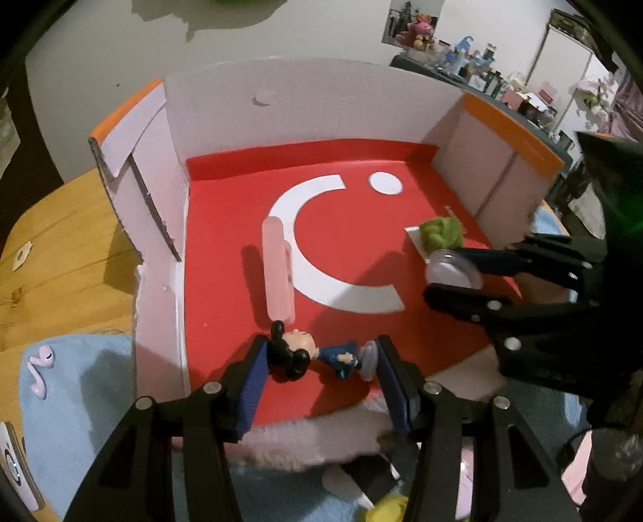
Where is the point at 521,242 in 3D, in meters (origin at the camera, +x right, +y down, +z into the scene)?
(0.133, -0.025, 0.124)

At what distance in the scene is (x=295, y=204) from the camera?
0.19 metres

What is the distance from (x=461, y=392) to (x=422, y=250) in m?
0.11

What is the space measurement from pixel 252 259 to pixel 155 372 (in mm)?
95

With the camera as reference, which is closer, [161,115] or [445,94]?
[161,115]

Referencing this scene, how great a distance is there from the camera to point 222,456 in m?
0.05

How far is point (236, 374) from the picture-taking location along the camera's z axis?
0.249 feet

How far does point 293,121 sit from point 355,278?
0.459ft

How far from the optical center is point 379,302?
15.3 cm

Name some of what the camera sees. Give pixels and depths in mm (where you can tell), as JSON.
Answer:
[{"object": "figurine", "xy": [306, 355], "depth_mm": 96}, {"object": "wooden table", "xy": [60, 257]}]

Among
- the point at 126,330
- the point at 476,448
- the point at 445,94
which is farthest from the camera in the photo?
the point at 445,94

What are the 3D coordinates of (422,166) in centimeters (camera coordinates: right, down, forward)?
(11.2, -12.8, 24.0)

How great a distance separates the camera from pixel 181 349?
12.2 centimetres

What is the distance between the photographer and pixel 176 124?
13.7 centimetres

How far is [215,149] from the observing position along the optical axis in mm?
172

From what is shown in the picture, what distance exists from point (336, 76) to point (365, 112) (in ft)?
0.15

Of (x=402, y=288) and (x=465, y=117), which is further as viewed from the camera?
(x=465, y=117)

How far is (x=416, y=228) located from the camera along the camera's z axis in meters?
0.19
